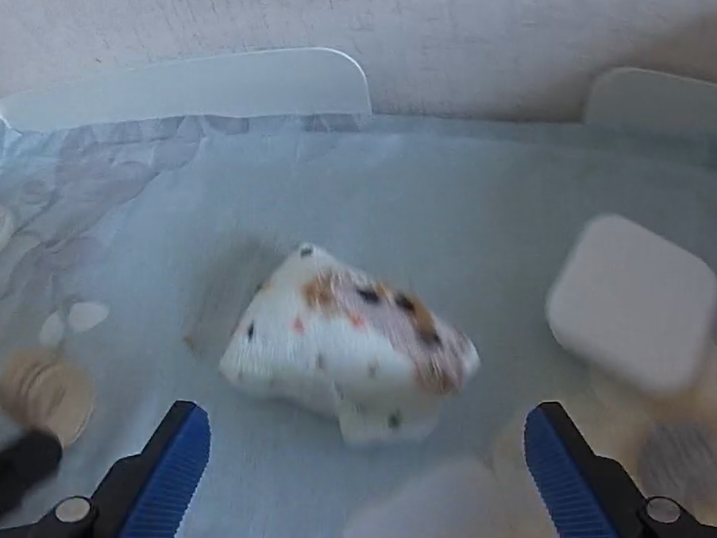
what depth is the white plush toy at
Answer in centimetres.
Answer: 13.7 centimetres.
how wide is the white plush toy, more than 6 centimetres? Answer yes or no.
Answer: No.
